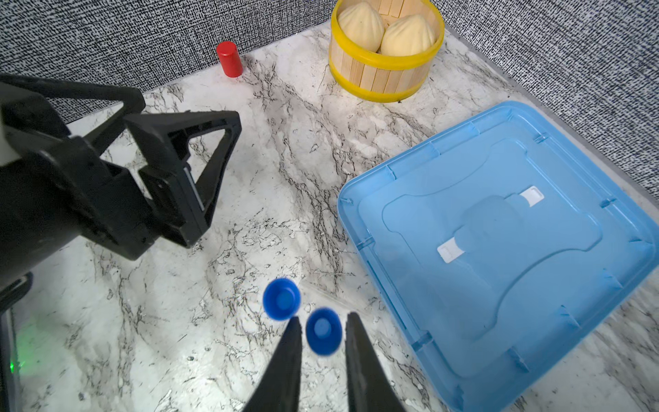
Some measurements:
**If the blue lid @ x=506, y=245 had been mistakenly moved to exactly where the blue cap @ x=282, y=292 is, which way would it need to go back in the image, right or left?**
right

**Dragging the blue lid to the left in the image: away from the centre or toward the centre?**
toward the centre

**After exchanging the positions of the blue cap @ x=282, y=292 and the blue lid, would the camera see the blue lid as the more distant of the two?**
no

